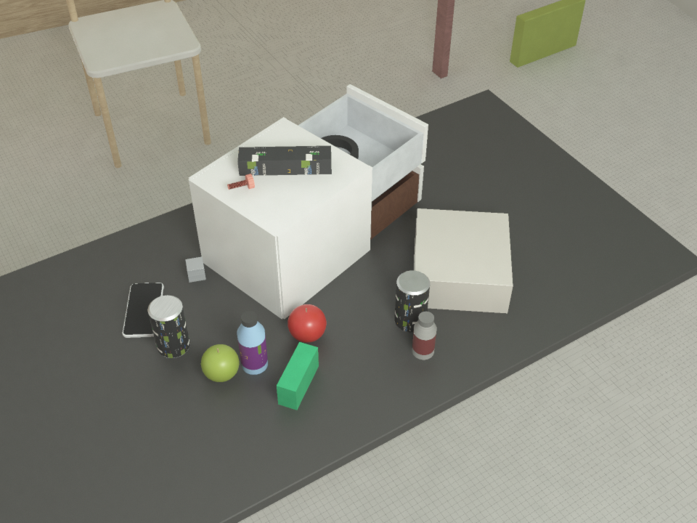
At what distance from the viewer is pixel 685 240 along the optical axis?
3.286 m

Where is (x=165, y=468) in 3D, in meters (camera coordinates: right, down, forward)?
(-0.328, 0.373, 1.577)

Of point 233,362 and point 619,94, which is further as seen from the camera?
point 619,94

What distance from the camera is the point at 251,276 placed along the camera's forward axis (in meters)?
1.810

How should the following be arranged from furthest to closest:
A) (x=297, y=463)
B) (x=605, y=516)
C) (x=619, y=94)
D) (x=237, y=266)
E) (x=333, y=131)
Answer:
1. (x=619, y=94)
2. (x=605, y=516)
3. (x=333, y=131)
4. (x=237, y=266)
5. (x=297, y=463)

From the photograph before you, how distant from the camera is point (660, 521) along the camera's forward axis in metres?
2.492

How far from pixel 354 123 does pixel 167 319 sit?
2.243 ft

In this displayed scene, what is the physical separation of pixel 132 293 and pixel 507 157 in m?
0.975

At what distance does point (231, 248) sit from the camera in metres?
1.802

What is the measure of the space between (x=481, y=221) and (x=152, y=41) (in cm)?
196.7

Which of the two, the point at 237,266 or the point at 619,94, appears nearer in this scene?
the point at 237,266

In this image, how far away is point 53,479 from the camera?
1.563 m

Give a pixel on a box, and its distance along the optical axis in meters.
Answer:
(465, 259), 1.824 meters

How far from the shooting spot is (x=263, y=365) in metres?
1.717

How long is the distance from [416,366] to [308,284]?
285mm

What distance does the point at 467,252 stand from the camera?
1.839 meters

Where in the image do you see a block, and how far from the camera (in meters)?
(195,269), 1.872 meters

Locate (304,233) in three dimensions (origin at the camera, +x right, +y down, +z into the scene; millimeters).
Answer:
(-86, -55, 1718)

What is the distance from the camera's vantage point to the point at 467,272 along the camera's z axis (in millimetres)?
1798
